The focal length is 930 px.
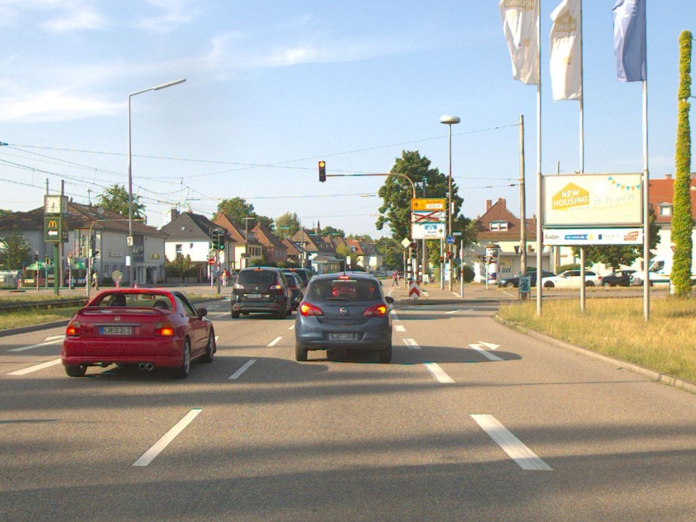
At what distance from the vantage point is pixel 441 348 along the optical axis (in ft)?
63.3

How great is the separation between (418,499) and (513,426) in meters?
3.45

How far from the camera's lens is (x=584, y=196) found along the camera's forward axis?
29.1m

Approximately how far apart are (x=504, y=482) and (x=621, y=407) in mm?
4587

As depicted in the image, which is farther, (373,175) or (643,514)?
(373,175)

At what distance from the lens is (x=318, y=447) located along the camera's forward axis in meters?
8.31

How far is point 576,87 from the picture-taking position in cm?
3184

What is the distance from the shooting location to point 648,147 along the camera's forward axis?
28.9m

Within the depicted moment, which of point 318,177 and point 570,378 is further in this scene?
point 318,177

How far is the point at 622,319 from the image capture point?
28.4 metres

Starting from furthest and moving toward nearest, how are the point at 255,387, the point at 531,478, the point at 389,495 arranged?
the point at 255,387 → the point at 531,478 → the point at 389,495

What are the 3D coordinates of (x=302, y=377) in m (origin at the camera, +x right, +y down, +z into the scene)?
(-0.67, 1.63, 13.68)

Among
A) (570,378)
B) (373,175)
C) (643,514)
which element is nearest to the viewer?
(643,514)

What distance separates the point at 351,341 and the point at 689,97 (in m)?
33.1

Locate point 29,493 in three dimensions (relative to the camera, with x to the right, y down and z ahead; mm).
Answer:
(-2151, 1500, 6284)

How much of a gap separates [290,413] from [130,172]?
3006 cm

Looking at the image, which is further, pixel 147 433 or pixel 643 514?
pixel 147 433

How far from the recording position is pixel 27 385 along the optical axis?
12.2 m

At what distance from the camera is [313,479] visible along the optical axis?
6928 millimetres

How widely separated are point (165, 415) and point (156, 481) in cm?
324

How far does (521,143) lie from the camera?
173ft

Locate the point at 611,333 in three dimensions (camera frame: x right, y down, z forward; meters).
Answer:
(6.53, 1.72, 23.16)

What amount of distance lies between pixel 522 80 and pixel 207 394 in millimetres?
19818
